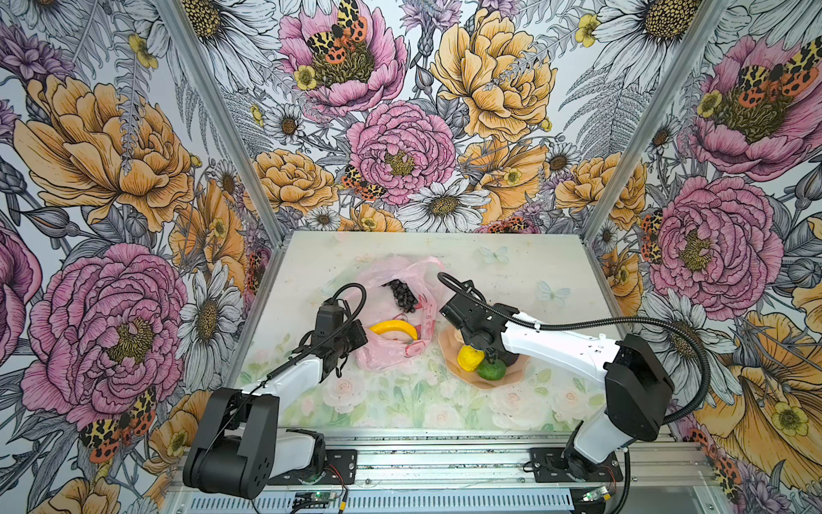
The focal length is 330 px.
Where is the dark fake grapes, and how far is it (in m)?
(406, 300), 1.020 m
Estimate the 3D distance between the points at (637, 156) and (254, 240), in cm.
125.9
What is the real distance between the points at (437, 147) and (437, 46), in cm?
26.7
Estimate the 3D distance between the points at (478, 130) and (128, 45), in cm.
81.1
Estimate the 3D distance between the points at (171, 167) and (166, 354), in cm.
41.9
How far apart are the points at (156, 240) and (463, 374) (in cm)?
78.4
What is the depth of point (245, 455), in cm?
42.3
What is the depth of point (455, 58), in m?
0.825
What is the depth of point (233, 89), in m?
0.871
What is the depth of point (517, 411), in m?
0.842
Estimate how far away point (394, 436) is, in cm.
82.4
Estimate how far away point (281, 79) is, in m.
0.850
